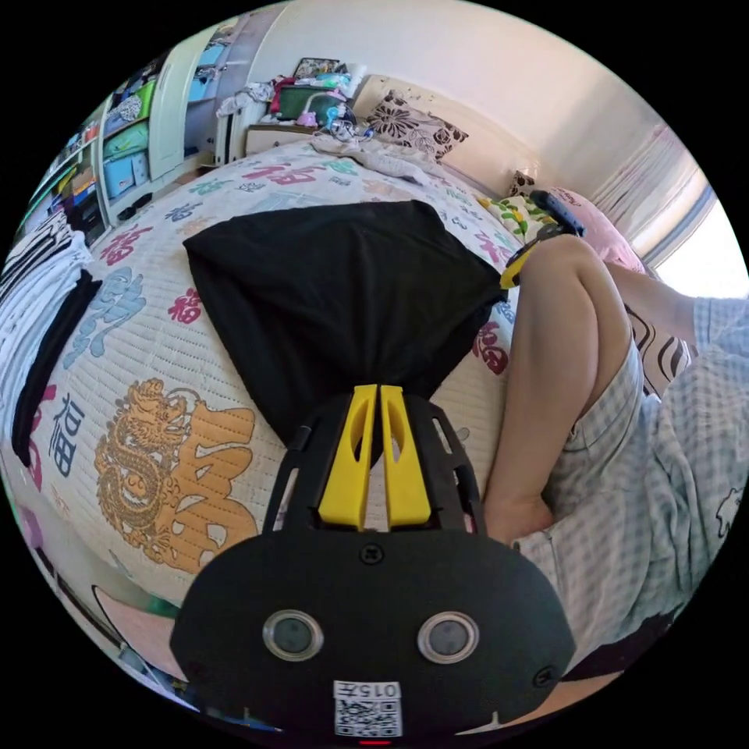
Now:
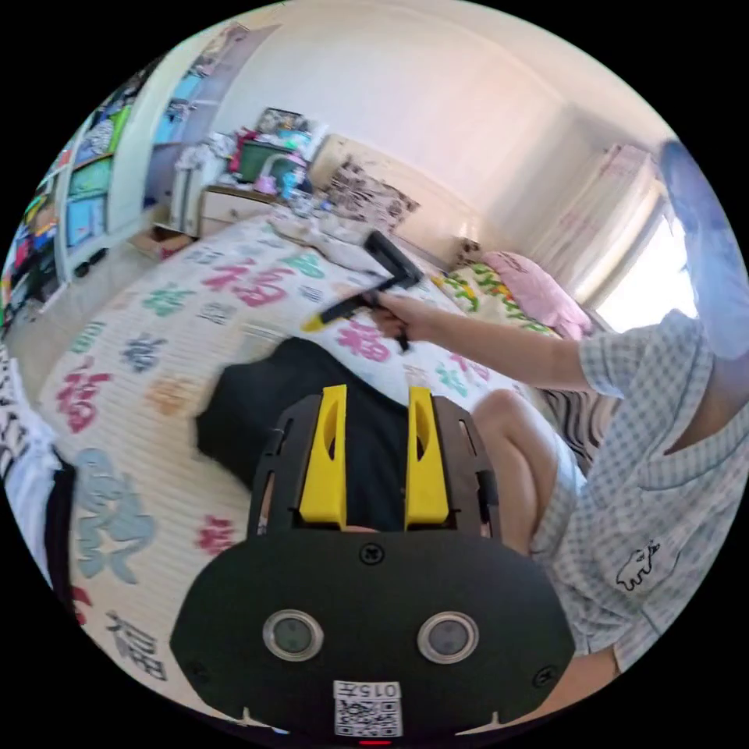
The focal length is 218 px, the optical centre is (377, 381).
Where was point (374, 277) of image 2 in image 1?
[410, 182]
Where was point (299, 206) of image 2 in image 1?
[341, 133]
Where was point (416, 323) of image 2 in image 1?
moved
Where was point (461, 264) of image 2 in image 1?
[514, 195]
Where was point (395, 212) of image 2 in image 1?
[442, 140]
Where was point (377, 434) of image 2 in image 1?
[375, 256]
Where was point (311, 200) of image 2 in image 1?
[354, 128]
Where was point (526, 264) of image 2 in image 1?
[580, 200]
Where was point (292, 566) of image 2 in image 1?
on the gripper
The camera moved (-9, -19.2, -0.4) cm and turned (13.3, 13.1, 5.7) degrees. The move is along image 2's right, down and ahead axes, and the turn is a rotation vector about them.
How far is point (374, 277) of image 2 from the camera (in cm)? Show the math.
In image 1: (410, 182)
Lens distortion: too large to triangulate
Estimated depth ≈ 79.1 cm
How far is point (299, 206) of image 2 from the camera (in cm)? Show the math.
In image 1: (341, 133)
Lens distortion: too large to triangulate
Estimated depth ≈ 96.0 cm
